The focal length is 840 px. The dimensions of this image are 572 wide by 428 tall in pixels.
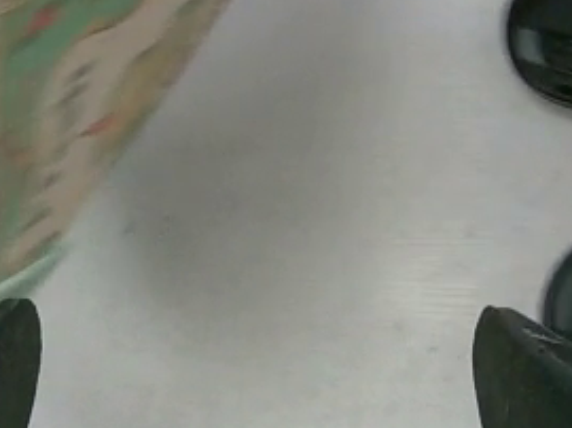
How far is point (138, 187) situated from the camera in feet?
1.715

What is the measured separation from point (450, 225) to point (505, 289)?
0.150ft

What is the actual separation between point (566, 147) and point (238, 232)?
19.2 cm

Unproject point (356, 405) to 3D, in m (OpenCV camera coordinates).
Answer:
(0.039, 0.105, 0.458)

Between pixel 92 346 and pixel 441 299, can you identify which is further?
pixel 92 346

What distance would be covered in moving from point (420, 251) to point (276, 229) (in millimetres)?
85

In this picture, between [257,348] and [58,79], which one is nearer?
[58,79]

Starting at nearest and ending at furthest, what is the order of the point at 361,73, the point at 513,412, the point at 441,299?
the point at 513,412 → the point at 441,299 → the point at 361,73

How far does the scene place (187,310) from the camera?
0.497 meters

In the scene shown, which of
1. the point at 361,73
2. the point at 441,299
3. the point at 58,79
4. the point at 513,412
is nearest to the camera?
the point at 513,412

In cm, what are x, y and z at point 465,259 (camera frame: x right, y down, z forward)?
(9.8, 2.5, 45.8)

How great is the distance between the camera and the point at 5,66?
0.709 ft

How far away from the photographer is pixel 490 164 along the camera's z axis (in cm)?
46.5

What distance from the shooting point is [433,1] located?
0.494m

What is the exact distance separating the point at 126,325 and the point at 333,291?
0.130 meters

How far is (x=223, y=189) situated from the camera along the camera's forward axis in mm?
507

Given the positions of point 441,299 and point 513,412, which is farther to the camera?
point 441,299

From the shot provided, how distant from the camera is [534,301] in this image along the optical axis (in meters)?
0.444

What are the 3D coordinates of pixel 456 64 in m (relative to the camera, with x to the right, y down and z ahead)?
(0.098, -0.086, 0.482)

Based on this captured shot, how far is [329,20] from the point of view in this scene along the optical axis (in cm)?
51.0

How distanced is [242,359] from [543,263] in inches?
6.90

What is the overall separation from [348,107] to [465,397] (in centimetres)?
17.8

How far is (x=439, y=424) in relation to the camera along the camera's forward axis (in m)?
0.444
